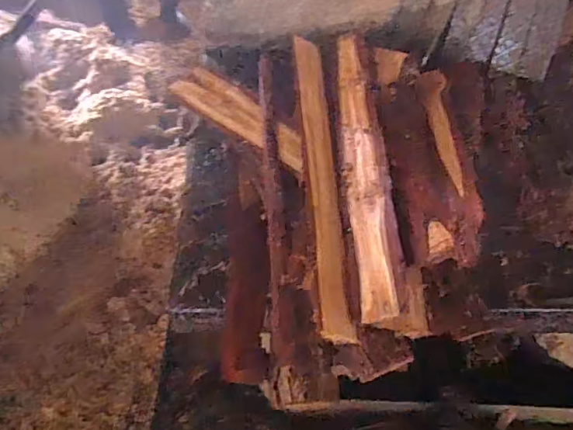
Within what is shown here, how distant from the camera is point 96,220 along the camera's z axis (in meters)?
1.709

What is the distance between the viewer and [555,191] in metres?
0.736

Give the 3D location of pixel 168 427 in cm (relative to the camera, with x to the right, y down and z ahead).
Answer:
(-30.6, 55.0, 128.0)

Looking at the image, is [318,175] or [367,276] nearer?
[367,276]

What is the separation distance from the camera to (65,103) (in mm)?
2087

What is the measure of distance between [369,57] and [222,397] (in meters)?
0.952

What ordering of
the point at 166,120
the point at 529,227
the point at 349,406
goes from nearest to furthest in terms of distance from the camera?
the point at 529,227, the point at 349,406, the point at 166,120

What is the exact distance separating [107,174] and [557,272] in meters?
1.565

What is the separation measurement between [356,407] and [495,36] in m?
0.939

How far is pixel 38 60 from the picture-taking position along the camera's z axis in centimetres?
221.3

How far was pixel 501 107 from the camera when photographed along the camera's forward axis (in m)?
0.842

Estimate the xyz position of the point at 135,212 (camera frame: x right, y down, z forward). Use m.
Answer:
(-0.512, -0.009, 1.677)

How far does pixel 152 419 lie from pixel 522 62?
1.187 metres

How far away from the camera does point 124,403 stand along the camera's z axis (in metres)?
1.359

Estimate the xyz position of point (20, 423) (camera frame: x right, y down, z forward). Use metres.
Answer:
(-0.708, 0.555, 1.316)

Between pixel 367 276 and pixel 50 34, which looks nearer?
pixel 367 276

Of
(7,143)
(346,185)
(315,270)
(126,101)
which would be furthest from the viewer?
(126,101)

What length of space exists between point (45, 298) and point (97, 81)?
1020mm

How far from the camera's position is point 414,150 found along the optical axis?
66.2cm

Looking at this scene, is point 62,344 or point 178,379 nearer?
point 178,379

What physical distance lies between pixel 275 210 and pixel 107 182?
52.97 inches

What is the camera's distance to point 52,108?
2.063 m

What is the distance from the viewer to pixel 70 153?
185.6 cm
